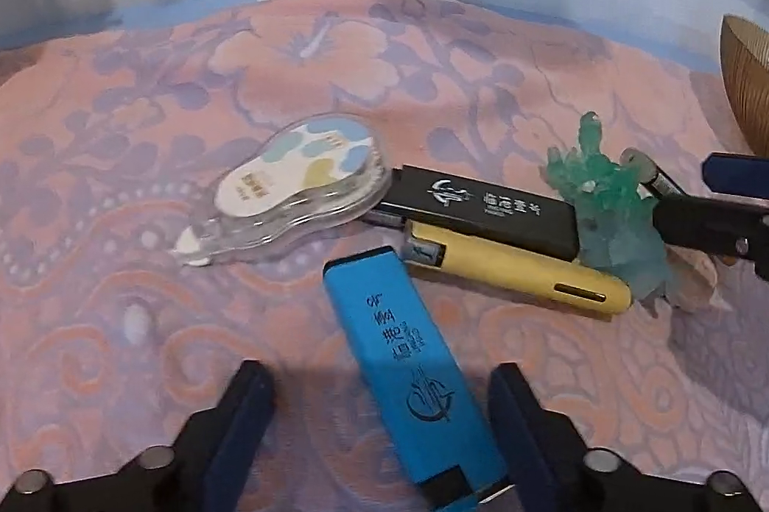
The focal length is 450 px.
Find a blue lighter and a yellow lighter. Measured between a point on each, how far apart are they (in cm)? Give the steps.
Blue lighter: at (432, 418), depth: about 11.2 cm
Yellow lighter: at (514, 269), depth: about 13.5 cm
Difference across the image: about 4.7 cm
Depth difference = 13.5 - 11.2 = 2.3 cm
Straight-line distance = sqrt(difference across the image^2 + depth difference^2) = sqrt(4.7^2 + 2.3^2) = 5.2 cm
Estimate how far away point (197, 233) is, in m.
0.14
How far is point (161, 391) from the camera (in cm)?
11.2
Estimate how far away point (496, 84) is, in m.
0.20
